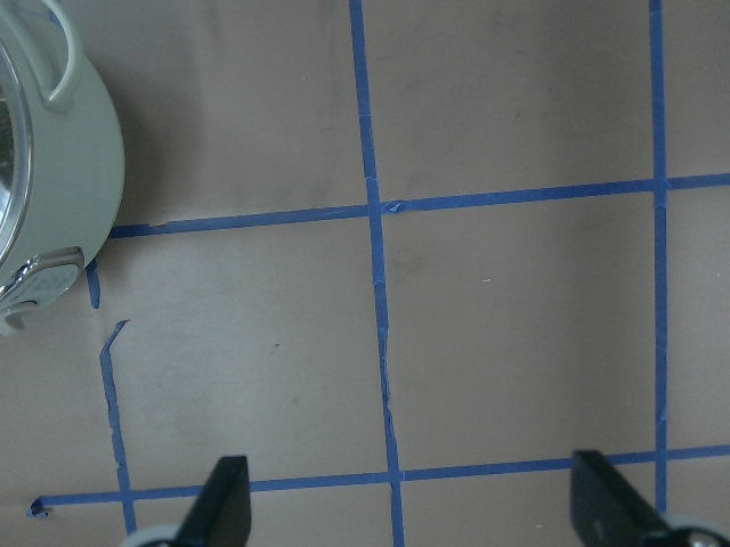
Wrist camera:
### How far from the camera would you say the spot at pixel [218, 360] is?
18.3 in.

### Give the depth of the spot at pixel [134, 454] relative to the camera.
18.9 in.

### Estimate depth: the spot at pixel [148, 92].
17.0 in.

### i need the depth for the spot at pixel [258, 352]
18.3 in.

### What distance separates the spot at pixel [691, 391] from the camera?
18.3 in.

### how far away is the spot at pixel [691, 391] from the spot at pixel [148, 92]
20.8 in.

